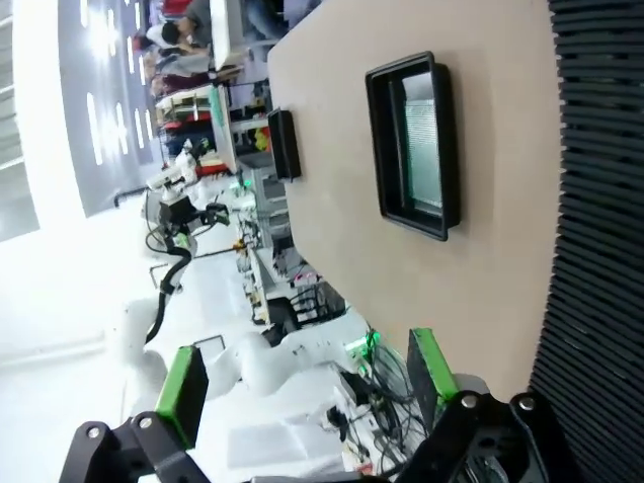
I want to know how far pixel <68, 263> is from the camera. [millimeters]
3574 mm
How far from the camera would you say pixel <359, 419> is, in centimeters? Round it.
118 cm
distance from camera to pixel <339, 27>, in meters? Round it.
0.51 m
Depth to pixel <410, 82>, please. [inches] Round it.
15 in
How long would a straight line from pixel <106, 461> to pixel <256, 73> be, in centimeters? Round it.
530 cm
